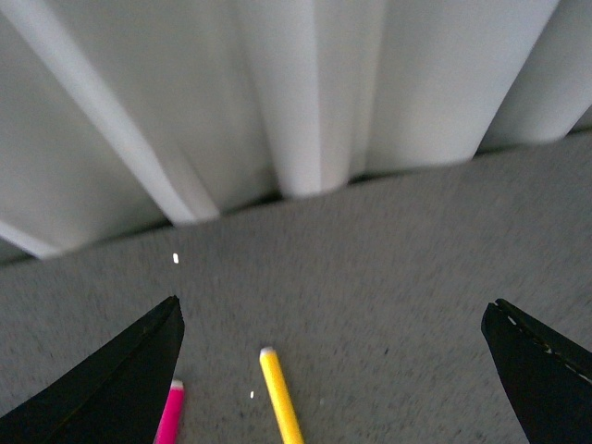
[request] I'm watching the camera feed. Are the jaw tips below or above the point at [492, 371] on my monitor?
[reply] above
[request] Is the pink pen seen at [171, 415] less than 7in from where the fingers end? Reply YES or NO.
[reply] NO
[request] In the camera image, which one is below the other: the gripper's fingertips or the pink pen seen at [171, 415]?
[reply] the pink pen seen at [171, 415]
